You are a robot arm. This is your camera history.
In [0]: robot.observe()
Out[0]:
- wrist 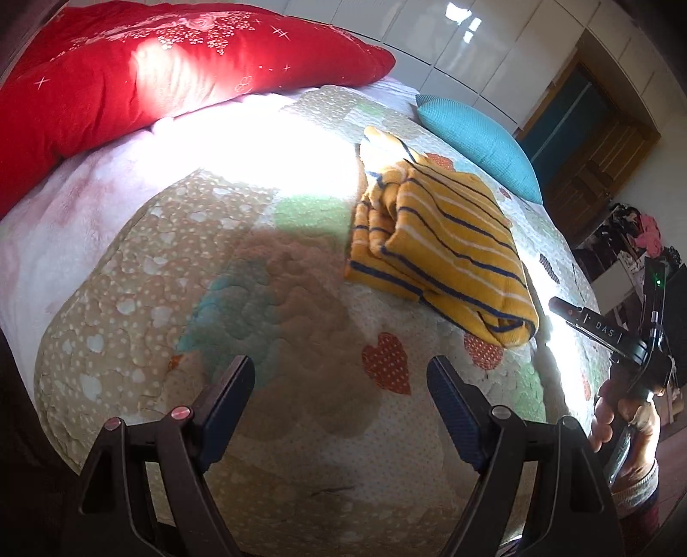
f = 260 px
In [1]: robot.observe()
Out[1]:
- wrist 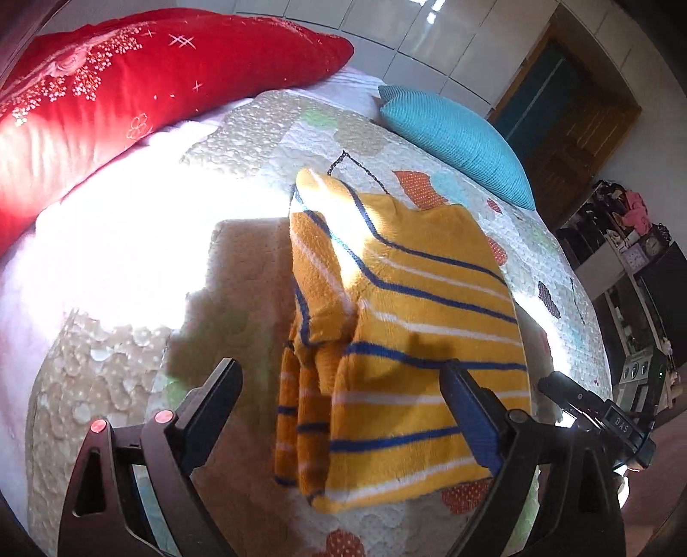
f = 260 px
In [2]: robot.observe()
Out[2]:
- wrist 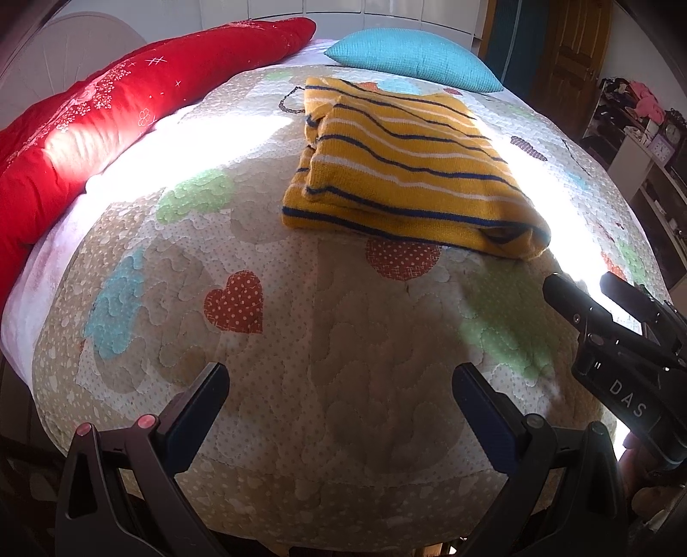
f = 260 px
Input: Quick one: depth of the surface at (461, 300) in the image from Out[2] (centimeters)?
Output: 16.2 cm
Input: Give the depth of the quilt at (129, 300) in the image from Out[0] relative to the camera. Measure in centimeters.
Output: 12.6 cm
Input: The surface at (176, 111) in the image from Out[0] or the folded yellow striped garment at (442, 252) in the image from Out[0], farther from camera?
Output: the surface at (176, 111) in the image from Out[0]
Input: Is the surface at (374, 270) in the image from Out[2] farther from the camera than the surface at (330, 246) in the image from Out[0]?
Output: no
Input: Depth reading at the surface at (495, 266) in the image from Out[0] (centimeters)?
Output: 20.6 cm
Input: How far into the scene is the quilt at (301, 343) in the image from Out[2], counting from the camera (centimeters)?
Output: 14.5 cm
